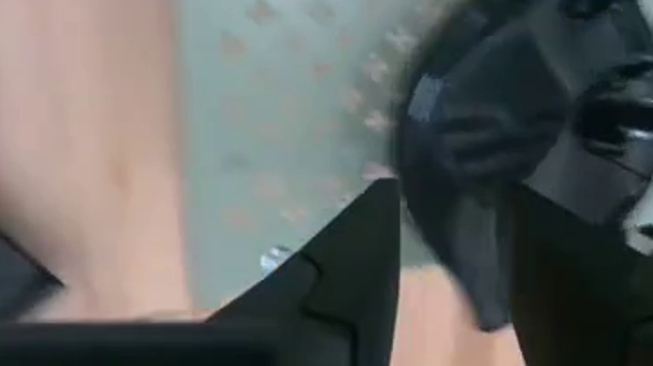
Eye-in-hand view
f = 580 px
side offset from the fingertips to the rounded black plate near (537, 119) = right 0.029 m
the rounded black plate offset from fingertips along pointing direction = 0.054 m
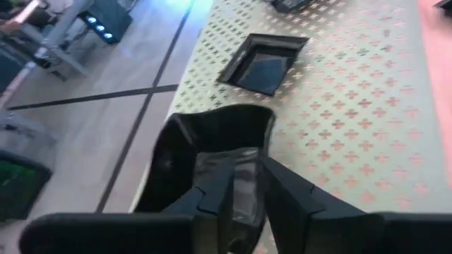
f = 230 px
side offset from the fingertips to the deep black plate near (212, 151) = left 0.022 m
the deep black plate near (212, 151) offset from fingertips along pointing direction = 0.069 m
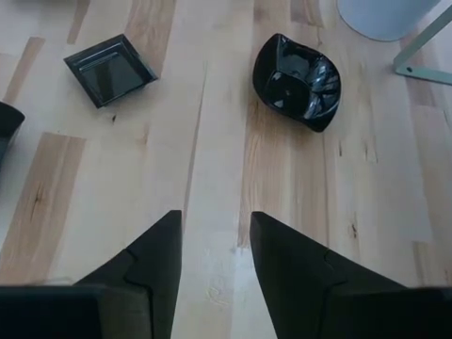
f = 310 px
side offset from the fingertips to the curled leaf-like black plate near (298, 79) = right 0.095 m
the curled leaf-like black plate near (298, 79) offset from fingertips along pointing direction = 0.210 m
